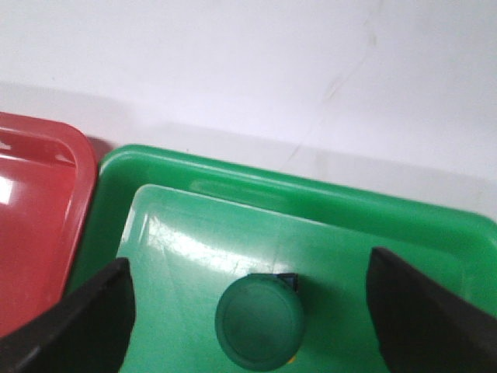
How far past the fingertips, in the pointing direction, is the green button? about 31 millimetres
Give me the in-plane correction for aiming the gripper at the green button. 2 millimetres to the right / 38 millimetres down
